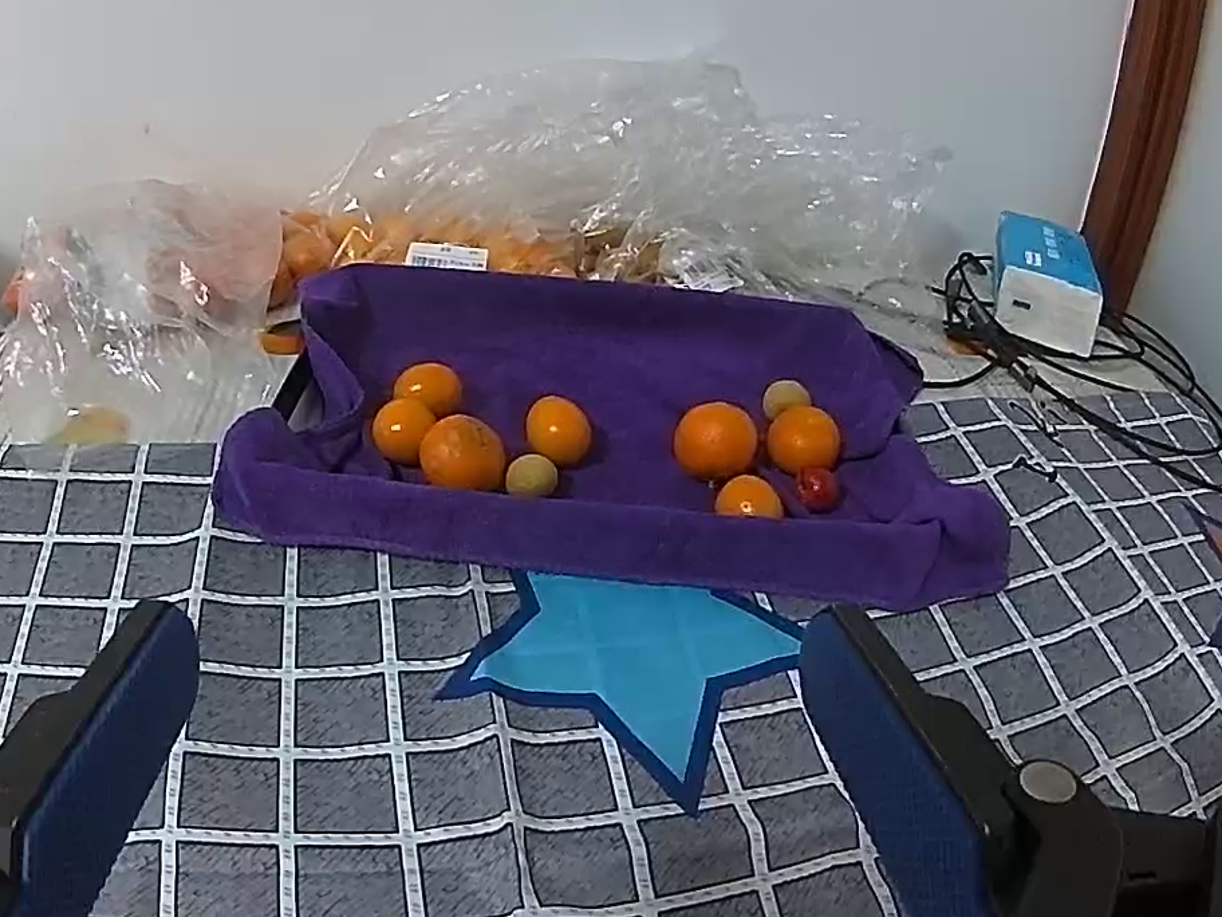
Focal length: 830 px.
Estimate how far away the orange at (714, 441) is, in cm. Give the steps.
True size: about 4.2 cm
Endpoints: (673, 441), (757, 441)
Size in the image = 757 - 673 = 84 px
Distance from the camera = focal length * true size / size in the image = 830 * 4.2 / 84 = 41.5 cm
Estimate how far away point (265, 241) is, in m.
0.519
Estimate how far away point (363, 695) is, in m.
0.306
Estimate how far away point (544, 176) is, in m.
0.575
